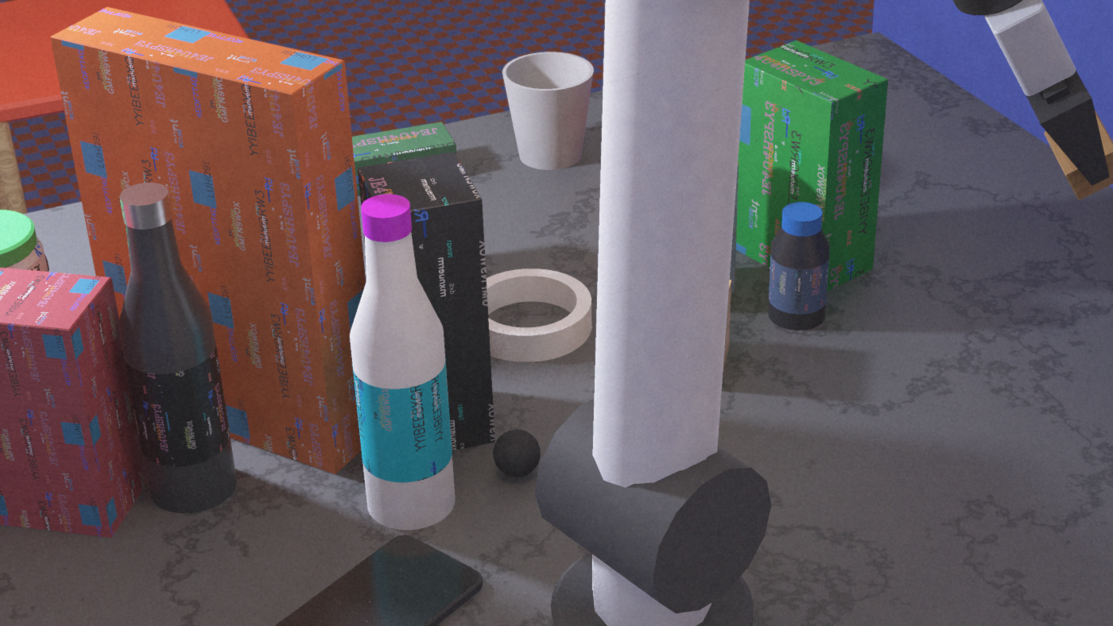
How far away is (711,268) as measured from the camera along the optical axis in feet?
3.06

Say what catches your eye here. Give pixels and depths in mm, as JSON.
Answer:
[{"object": "bottle", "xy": [172, 364], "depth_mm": 1156}, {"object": "ball", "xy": [517, 453], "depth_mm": 1225}]

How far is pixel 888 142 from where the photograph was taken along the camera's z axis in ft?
5.44

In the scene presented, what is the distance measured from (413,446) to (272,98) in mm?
241

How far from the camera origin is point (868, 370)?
1.34 meters

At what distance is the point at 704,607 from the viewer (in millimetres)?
1064

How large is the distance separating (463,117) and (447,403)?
8.241 ft

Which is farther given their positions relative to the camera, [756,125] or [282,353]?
[756,125]

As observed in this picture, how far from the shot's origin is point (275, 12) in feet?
13.55

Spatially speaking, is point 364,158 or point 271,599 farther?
point 364,158

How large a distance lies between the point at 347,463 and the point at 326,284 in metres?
0.15

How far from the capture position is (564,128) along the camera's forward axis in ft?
5.26

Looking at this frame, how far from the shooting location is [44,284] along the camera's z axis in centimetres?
115.8

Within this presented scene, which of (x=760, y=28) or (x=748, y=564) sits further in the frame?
(x=760, y=28)

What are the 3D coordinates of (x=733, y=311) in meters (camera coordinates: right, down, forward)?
(0.140, -0.002, 1.420)

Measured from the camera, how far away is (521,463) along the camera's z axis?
122.6cm

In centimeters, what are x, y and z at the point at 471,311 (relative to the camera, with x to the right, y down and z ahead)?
(-5.7, -0.1, 121.6)

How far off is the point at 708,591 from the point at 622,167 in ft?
0.88
